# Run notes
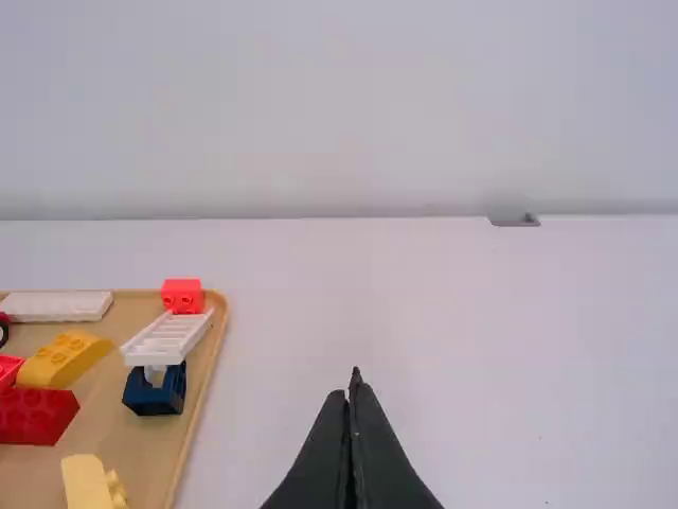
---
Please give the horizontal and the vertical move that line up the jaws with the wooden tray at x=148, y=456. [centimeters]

13.5 centimetres left; 16.8 centimetres down.

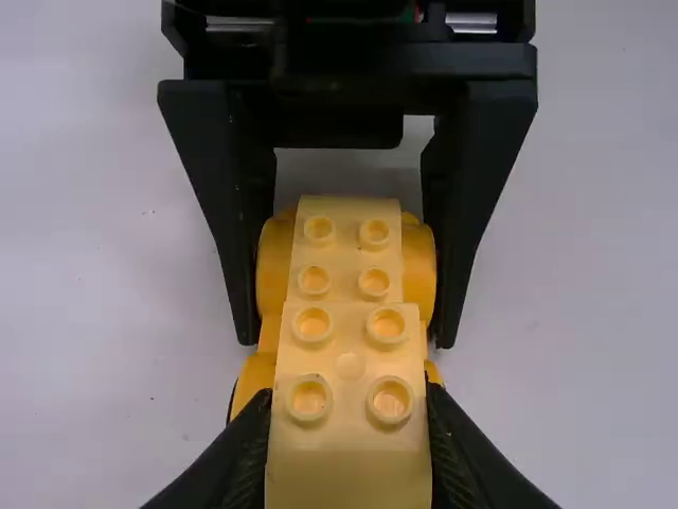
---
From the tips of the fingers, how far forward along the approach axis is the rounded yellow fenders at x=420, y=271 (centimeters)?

4.0 centimetres.

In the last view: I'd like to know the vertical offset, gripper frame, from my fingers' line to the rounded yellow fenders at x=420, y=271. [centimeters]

1.5 centimetres up.

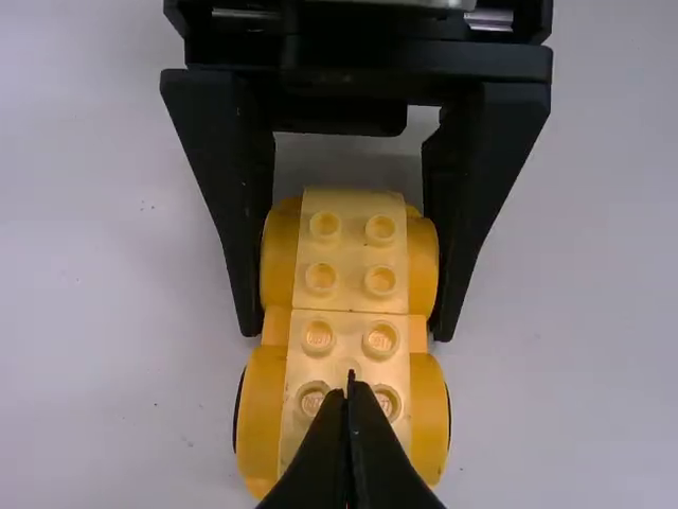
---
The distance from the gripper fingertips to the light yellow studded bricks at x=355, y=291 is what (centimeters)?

3.2 centimetres.

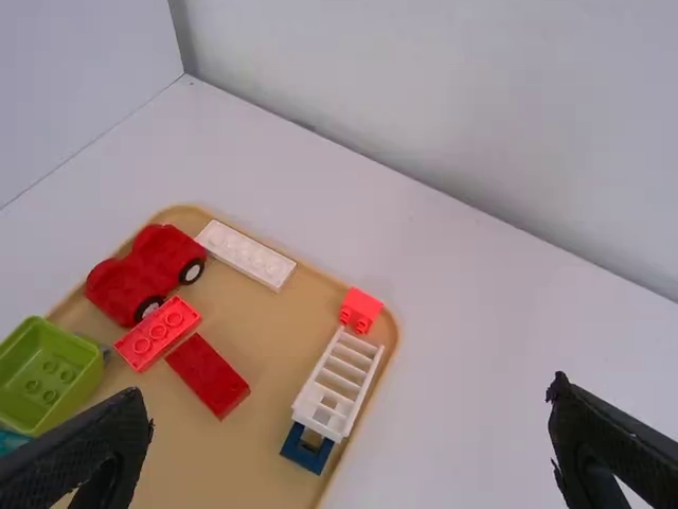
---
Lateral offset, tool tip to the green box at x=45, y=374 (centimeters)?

22.7 centimetres left.

